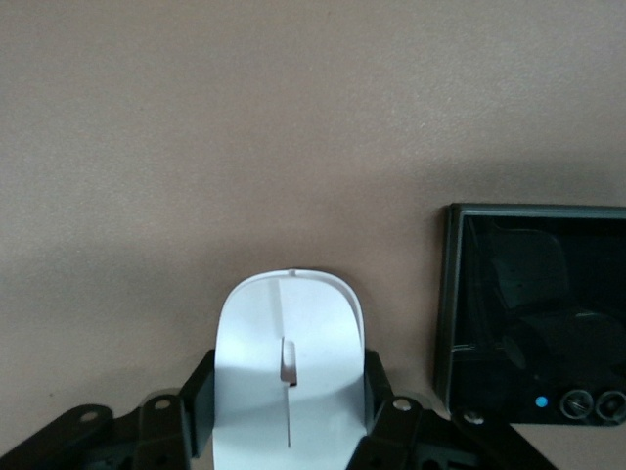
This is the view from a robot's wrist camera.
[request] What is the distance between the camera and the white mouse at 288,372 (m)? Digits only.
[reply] 0.134
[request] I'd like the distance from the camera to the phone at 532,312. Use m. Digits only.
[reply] 0.136
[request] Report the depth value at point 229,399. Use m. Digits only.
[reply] 0.136
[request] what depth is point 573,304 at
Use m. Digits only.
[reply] 0.136
